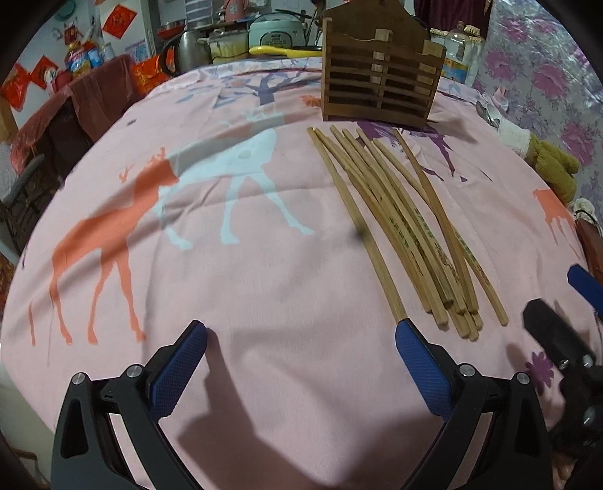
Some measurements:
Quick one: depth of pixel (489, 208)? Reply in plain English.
Along the camera's viewing axis, pixel (489, 208) is 6.9 inches out.

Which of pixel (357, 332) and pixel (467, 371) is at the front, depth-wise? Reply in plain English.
The nearer to the camera, of pixel (357, 332) and pixel (467, 371), is pixel (467, 371).

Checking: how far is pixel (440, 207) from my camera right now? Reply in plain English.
The camera sees pixel (440, 207) at a depth of 6.6 inches.

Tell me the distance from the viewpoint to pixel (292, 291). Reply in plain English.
Looking through the camera, pixel (292, 291) is about 5.2 inches away.

